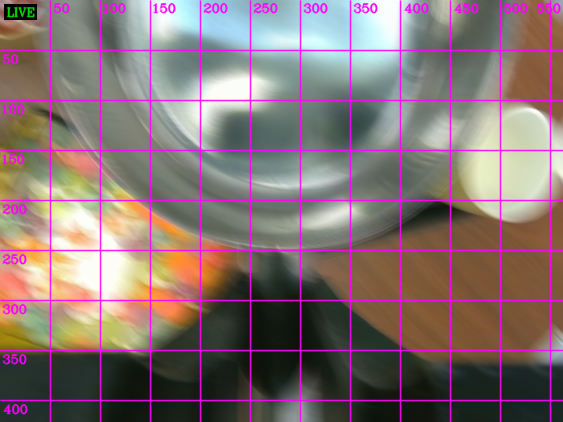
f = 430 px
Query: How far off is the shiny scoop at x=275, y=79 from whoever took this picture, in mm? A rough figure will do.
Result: roughly 122 mm
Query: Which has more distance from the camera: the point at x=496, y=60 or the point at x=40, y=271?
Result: the point at x=40, y=271
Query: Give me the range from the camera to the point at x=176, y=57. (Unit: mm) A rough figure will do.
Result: roughly 120 mm
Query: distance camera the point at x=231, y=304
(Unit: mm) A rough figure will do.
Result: roughly 109 mm
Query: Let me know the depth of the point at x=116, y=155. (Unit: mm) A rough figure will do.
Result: roughly 112 mm
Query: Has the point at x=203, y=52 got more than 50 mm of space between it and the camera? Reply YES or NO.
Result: YES
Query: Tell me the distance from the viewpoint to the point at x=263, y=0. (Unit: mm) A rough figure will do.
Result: roughly 117 mm
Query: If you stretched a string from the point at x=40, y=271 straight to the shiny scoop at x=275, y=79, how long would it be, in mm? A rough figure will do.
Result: roughly 286 mm
